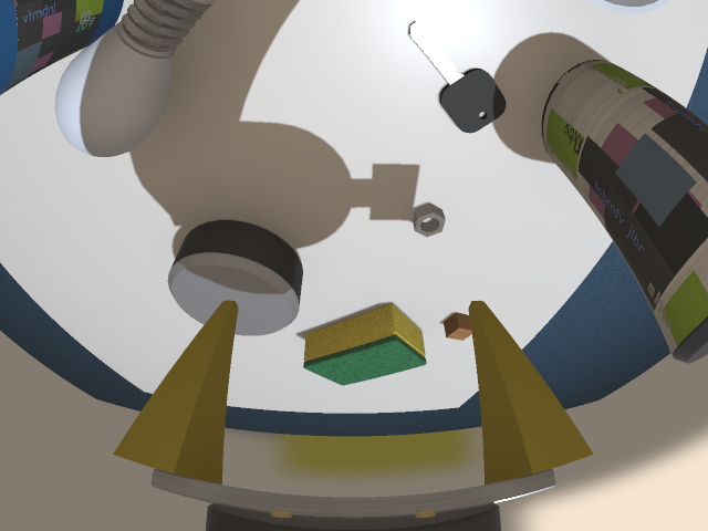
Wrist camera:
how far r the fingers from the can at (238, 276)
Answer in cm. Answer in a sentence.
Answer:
The gap from the gripper tips to the can at (238, 276) is around 7.3 centimeters.
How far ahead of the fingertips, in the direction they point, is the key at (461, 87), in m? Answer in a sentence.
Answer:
In the gripper's forward direction, the gap from the tips to the key at (461, 87) measures 0.064 meters.
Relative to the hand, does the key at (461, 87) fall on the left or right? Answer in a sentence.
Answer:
To line up with the key at (461, 87), the gripper must shift right.
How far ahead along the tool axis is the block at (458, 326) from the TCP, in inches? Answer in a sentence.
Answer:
The forward distance from the fingertips along the gripper's pointing direction to the block at (458, 326) is 2.3 inches.
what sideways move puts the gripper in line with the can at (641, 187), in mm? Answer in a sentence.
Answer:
To be in line with the can at (641, 187), the fingertips should slide 90 millimeters right.
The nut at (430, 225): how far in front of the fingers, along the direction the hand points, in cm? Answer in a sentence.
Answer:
The nut at (430, 225) lies ahead of the gripper tips, along the gripper axis, by 6.6 centimeters.
